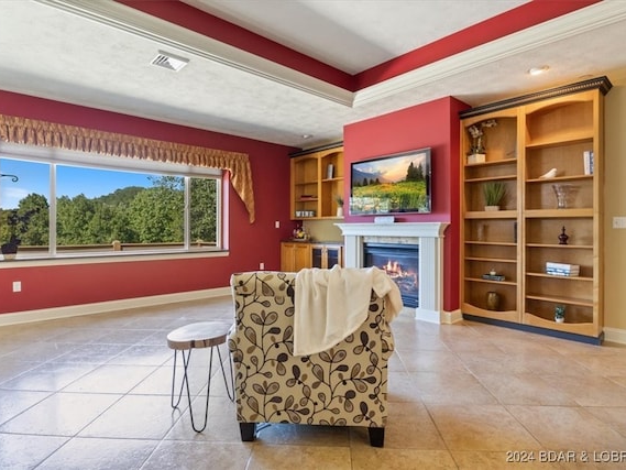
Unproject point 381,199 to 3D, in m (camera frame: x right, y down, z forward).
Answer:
(0.95, -0.49, 4.74)

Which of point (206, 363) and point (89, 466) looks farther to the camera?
point (206, 363)

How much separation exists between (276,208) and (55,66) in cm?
390

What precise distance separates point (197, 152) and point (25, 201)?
2.32 metres

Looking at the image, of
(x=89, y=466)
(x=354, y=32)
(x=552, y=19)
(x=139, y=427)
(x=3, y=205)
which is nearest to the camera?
(x=89, y=466)

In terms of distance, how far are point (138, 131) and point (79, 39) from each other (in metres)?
2.15

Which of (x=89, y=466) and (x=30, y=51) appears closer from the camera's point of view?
(x=89, y=466)

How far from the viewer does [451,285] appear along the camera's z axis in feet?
13.8

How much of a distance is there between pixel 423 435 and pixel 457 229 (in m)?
2.87

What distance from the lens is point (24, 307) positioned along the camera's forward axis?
416 cm

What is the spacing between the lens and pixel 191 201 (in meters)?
5.72

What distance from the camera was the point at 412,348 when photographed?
328 centimetres

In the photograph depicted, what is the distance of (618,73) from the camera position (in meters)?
3.40

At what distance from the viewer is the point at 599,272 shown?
3395mm

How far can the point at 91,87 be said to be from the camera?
3931mm

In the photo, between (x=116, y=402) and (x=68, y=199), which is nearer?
(x=116, y=402)

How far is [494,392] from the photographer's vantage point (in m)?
2.39

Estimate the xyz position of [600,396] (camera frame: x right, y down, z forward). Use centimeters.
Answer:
(195, 110, 232)

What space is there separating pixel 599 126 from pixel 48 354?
5.64 m

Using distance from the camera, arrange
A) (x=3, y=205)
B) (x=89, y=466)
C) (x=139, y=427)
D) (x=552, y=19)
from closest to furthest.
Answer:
(x=89, y=466) < (x=139, y=427) < (x=552, y=19) < (x=3, y=205)

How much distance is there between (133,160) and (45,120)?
1.09 m

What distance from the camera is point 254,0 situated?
285cm

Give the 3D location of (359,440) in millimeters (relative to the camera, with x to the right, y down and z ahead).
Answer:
(251, 1118, 1850)
